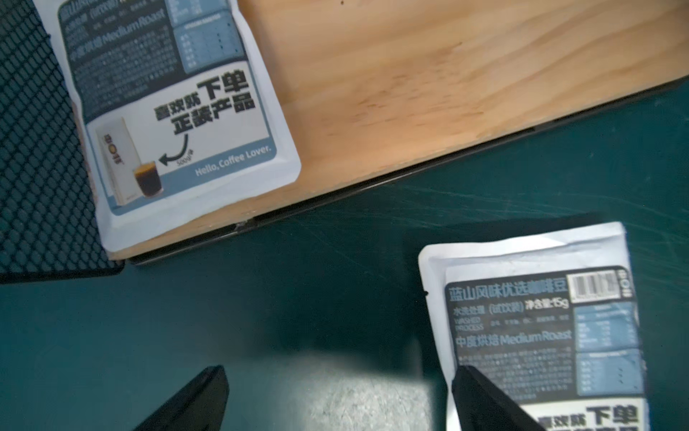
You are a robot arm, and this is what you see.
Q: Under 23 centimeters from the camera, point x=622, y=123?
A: yes
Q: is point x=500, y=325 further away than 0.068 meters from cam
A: yes
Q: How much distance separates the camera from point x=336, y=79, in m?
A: 0.114 meters
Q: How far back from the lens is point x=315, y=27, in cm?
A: 11.5 centimeters
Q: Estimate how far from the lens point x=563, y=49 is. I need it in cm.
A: 10.8 centimeters
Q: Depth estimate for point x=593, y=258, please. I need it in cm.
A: 10.9 centimeters
